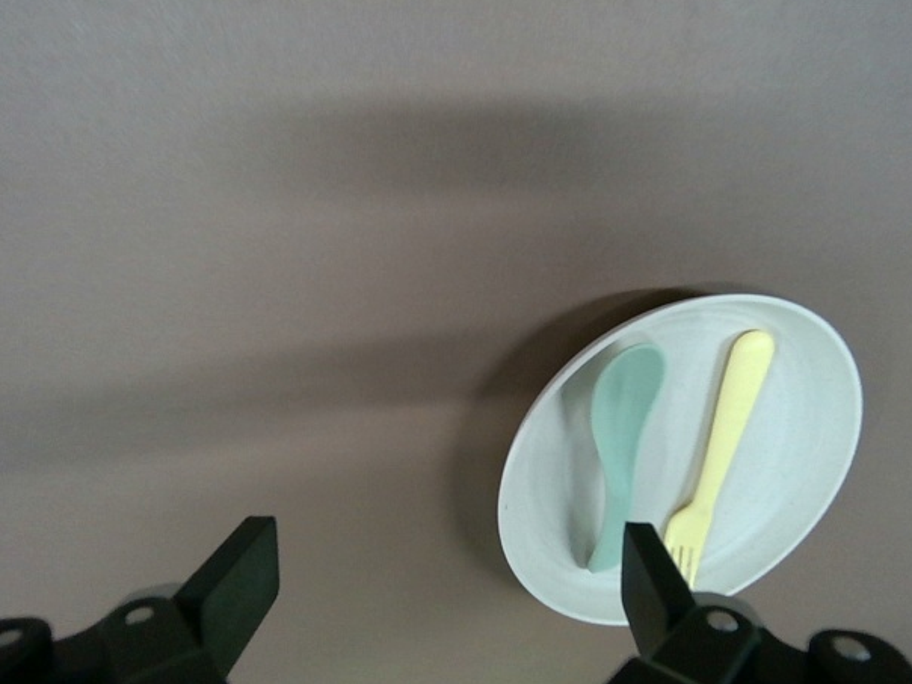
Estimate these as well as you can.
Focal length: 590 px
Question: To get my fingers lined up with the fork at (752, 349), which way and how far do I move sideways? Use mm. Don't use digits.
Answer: Right: one hundred forty-one millimetres

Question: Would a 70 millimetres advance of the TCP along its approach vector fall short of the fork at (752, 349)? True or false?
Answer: True

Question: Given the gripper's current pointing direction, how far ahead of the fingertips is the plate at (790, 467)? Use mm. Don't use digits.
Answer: One hundred sixty-five millimetres

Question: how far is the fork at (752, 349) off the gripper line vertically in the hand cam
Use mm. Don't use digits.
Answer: Up: forty-three millimetres

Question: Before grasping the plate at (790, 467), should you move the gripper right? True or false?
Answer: True

